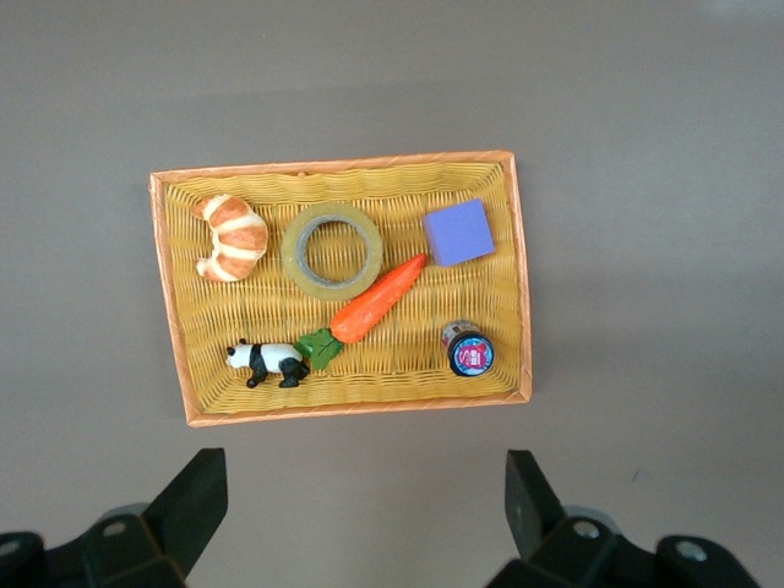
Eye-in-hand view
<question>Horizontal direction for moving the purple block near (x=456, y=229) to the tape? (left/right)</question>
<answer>Left</answer>
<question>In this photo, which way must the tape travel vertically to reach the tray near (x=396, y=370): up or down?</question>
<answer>Down</answer>
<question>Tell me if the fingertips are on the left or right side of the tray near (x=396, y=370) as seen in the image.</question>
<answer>Left</answer>
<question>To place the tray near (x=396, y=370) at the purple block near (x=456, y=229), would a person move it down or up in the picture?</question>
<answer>Up</answer>
